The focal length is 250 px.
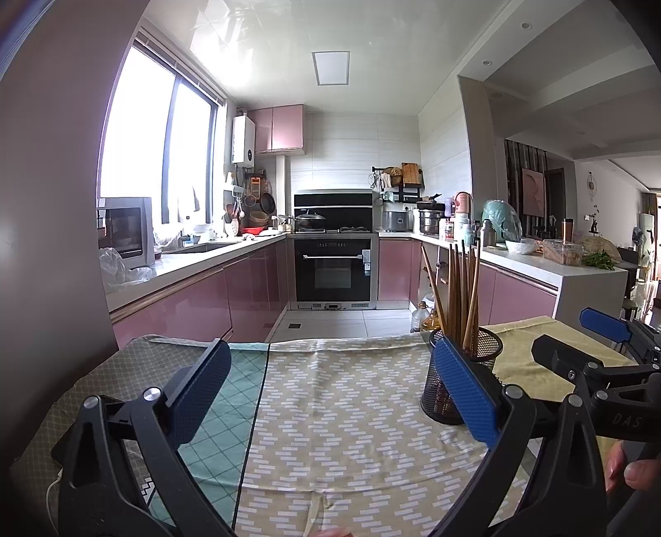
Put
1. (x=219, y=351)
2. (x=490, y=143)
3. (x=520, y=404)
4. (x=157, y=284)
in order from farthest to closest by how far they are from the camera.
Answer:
(x=490, y=143) → (x=157, y=284) → (x=219, y=351) → (x=520, y=404)

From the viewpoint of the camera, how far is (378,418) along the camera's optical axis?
258mm

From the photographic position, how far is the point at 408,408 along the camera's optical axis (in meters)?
0.271

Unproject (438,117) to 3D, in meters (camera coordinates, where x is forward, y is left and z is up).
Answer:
(2.082, -1.072, 1.520)

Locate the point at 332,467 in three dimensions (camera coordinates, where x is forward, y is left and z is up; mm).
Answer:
(188, -1, -192)

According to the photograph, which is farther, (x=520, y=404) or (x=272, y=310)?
(x=272, y=310)

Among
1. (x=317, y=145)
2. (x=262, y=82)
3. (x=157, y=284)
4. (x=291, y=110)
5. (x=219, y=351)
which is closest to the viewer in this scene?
(x=219, y=351)

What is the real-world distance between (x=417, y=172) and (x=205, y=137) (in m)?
2.362

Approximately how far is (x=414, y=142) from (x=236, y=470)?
3293 mm

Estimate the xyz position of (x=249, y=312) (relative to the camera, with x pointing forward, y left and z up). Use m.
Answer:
(1.451, 0.491, -0.271)

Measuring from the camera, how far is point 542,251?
36.58 inches

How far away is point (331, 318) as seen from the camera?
238.2 centimetres

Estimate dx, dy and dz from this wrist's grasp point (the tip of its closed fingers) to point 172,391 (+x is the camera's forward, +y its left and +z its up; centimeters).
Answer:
(-6.2, 5.6, -0.9)

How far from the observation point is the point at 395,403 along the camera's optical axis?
0.926ft

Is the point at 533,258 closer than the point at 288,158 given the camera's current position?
Yes

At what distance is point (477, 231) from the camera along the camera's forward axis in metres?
1.385

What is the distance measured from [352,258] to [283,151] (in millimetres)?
1433

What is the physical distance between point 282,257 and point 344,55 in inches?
75.38

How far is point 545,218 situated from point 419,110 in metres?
2.522

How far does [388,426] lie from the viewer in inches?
9.57

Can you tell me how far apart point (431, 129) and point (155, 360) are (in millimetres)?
2897

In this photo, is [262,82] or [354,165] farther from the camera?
[354,165]

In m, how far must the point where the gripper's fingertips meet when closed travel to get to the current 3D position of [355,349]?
0.295

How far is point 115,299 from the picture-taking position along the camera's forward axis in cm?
42.9

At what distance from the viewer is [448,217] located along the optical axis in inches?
76.91

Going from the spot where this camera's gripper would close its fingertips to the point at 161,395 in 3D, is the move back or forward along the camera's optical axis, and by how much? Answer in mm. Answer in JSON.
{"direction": "back", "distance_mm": 69}

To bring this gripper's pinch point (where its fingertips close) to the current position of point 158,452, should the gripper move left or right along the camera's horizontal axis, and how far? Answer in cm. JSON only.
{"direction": "left", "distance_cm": 4.3}
